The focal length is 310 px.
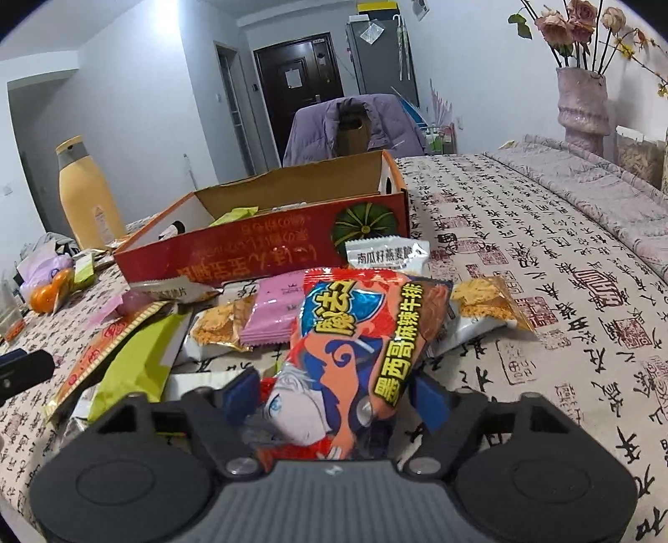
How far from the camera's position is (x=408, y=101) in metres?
2.474

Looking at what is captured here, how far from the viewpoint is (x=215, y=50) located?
2.406 meters

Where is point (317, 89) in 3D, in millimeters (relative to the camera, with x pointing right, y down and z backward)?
(-263, -3157, -3834)

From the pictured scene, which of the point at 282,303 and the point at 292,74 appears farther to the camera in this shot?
the point at 292,74

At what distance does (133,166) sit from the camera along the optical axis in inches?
95.46

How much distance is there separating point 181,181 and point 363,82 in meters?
1.977

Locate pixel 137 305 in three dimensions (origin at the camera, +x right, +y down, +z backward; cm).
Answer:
(-18.1, 0.4, -24.4)

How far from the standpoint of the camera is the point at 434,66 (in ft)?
5.574

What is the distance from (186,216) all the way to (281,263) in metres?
0.256

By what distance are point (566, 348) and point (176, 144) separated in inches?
122.27

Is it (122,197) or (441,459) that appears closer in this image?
(441,459)

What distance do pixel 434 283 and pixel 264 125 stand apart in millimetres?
4754

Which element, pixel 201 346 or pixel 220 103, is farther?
pixel 220 103

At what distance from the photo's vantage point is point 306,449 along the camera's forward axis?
109 millimetres

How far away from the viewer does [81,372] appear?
186 millimetres

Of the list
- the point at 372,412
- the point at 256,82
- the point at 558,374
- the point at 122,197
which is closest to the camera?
the point at 372,412

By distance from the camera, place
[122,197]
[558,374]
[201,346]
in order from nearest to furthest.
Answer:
[558,374], [201,346], [122,197]

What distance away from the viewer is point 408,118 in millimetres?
1073

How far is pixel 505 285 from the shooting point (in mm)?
227

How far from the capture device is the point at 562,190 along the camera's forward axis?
348mm

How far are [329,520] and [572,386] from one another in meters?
0.165

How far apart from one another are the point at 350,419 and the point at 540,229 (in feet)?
1.034

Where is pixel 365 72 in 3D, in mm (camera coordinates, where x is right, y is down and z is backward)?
(291, -2174, -2359)
